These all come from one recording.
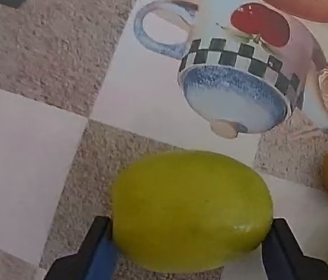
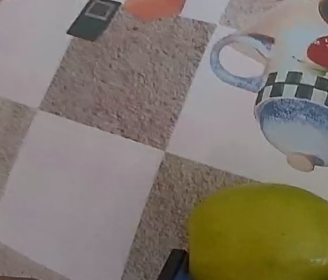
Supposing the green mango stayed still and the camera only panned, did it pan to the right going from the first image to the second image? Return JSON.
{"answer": "no"}
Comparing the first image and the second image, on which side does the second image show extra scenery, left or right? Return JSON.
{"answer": "left"}
